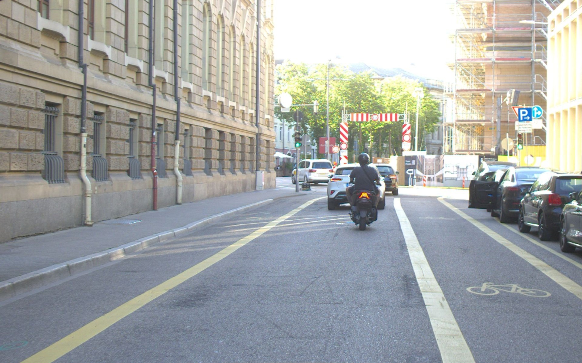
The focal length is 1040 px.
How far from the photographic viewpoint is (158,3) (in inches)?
1162

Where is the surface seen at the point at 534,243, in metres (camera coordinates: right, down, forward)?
(4.80, 1.29, 20.34)

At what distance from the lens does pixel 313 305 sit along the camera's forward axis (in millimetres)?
10804

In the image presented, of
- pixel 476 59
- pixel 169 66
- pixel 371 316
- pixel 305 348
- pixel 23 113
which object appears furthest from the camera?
pixel 476 59

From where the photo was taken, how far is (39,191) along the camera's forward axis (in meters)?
19.1

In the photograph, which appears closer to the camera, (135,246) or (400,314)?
(400,314)

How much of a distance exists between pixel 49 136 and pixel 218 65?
21.2 metres

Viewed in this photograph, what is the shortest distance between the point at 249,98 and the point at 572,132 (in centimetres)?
1522

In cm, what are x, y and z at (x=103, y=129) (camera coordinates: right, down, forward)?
(-441, -115, 2471)

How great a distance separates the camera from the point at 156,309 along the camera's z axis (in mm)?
10713

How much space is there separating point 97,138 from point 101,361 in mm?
15772

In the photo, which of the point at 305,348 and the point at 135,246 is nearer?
the point at 305,348

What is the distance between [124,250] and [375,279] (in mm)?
5857

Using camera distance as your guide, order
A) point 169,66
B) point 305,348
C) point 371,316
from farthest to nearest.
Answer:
point 169,66
point 371,316
point 305,348

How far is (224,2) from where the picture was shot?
41.4 meters

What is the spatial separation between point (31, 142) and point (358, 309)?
10084mm

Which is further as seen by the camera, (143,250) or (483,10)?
(483,10)

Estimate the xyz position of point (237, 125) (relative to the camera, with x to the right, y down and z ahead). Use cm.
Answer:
(-221, -225, 4469)

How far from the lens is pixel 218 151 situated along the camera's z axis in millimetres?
40484

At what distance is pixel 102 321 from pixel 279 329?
5.76 feet

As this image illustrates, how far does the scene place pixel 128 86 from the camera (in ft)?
84.4

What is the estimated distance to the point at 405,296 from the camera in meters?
11.7

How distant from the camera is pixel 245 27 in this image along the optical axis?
154 feet
